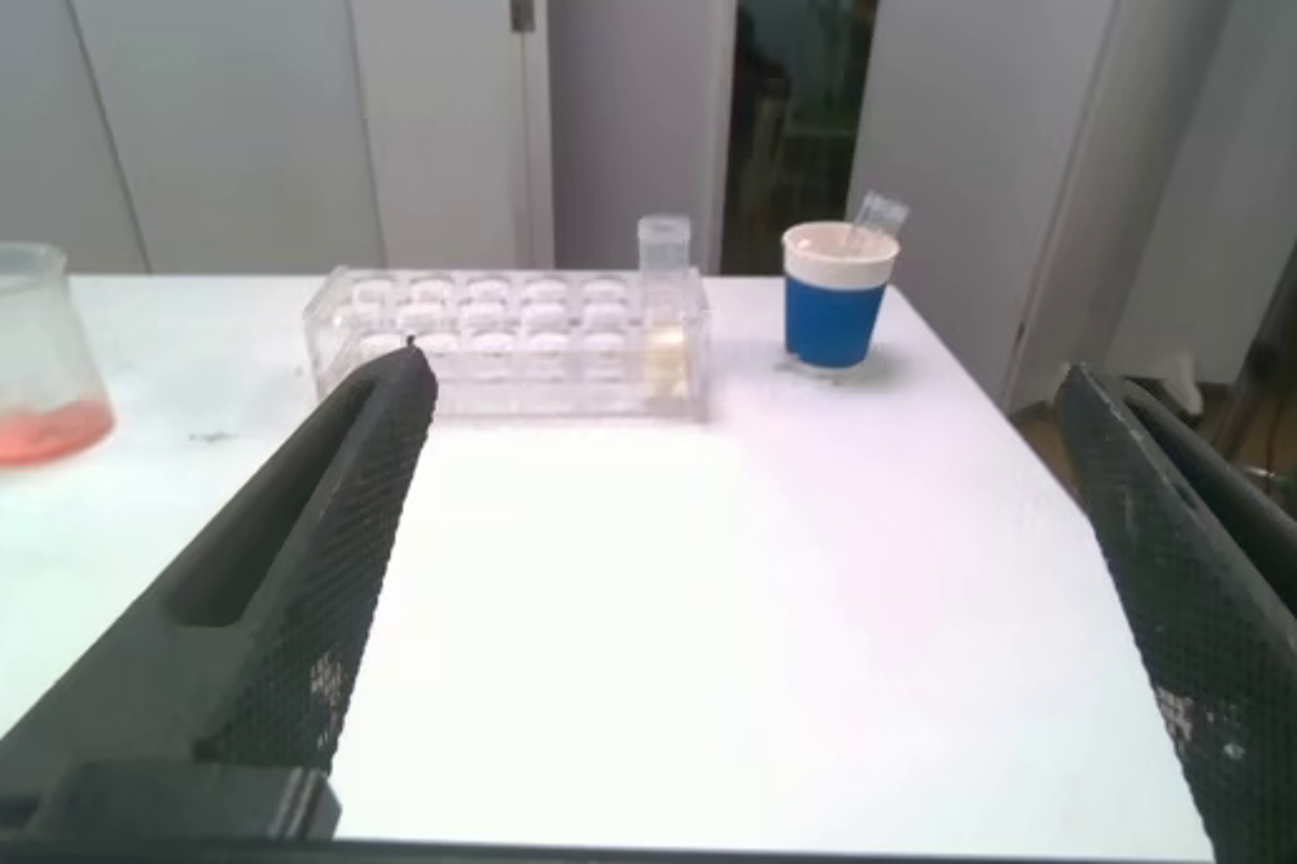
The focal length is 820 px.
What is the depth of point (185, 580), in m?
0.08
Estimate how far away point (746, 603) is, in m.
0.38
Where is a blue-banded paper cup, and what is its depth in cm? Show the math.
Position in the image: (837, 255)
Opposite edges: (841, 222), (841, 366)
Apparent size = 366 − 222 = 144 px
Physical size ≈ 10.2 cm
Depth = focal length × physical size ÷ apparent size = 820 × 10.2 ÷ 144 = 58.1 cm
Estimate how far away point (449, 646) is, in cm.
35.5
